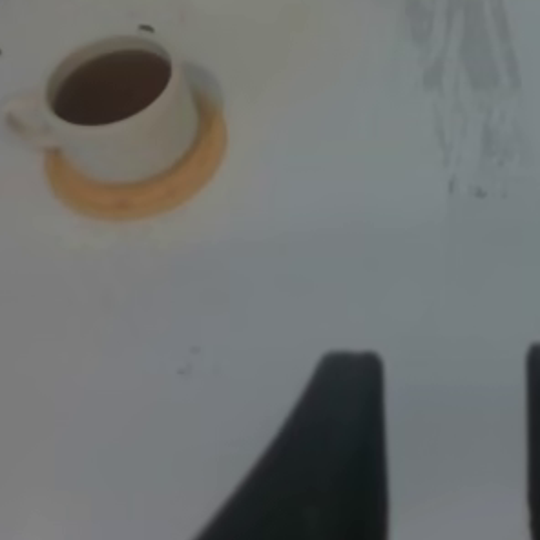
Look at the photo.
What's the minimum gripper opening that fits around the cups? 5.4 centimetres
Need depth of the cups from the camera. 42.3 centimetres
